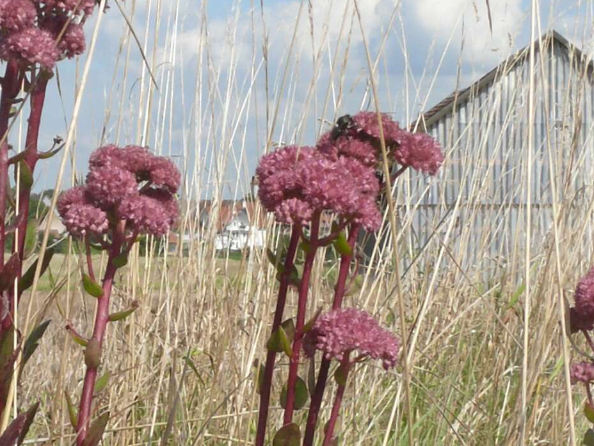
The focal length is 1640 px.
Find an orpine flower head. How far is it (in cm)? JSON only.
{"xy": [34, 5], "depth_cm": 79.0}
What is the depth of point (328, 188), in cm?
72.6
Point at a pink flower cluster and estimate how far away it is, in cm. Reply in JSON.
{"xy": [342, 172], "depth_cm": 73.7}
